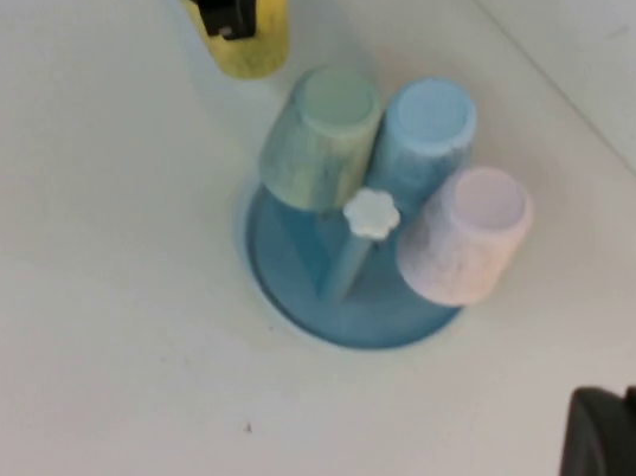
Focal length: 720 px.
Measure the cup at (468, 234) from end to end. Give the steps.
Real size ≈ 10.1 cm
Edges: (420, 294), (513, 180)
Apparent size = √((513 - 420)² + (294 - 180)²) = 147 px
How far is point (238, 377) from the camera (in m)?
0.510
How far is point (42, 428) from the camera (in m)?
0.474
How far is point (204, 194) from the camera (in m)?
0.563
